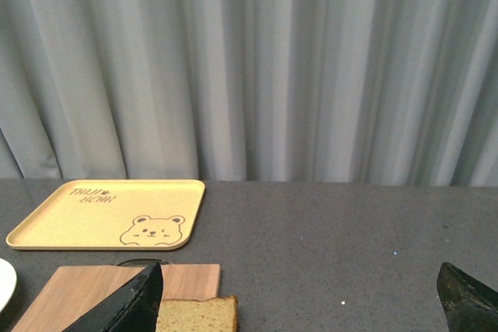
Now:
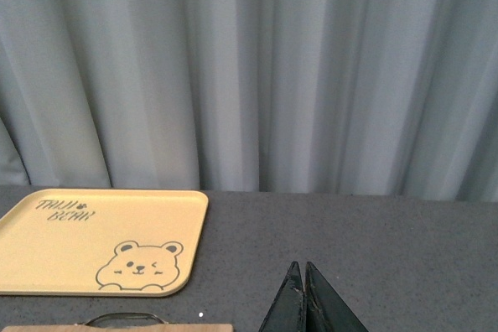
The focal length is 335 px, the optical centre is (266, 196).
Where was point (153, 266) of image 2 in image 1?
[162, 231]
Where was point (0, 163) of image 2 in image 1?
[40, 161]
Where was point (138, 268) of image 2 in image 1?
[151, 233]
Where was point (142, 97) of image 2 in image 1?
[153, 106]
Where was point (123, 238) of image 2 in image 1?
[139, 213]
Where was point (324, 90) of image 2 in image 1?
[294, 99]
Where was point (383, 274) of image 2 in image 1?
[336, 235]
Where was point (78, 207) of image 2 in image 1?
[102, 193]
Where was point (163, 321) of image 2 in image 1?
[169, 263]
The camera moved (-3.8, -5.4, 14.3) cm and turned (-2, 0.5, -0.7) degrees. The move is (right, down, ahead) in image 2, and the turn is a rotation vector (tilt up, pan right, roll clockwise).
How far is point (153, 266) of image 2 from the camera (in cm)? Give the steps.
In image 1: (162, 231)
Lens distortion: small
Corrected for the turn = (162, 231) rotated by (2, -0.5, 0.7) degrees = (159, 218)
Disparity in y = 218 - 266 = -48 px
Pixels from centre = 218 - 196 = 22 px
Depth = (focal length * move down - pixels from centre * move ahead) / disparity = (335 * (-5.4) - 22 * 14.3) / (-48) = (-1809 - 314.6) / (-48) = -2123.6 / (-48) = 44.2 cm
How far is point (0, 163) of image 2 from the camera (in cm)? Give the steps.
In image 1: (40, 161)
Lens distortion: small
Corrected for the turn = (40, 161) rotated by (2, -0.5, 0.7) degrees = (35, 146)
Disparity in x = 35 - 0 = 35 px
Pixels from centre = 35 - 266 = -231 px
Depth = (focal length * move right - pixels from centre * move ahead) / disparity = (335 * (-3.8) - (-231) * 14.3) / 35 = (-1273 - (-3303.3)) / 35 = 2030.3 / 35 = 58.0 cm
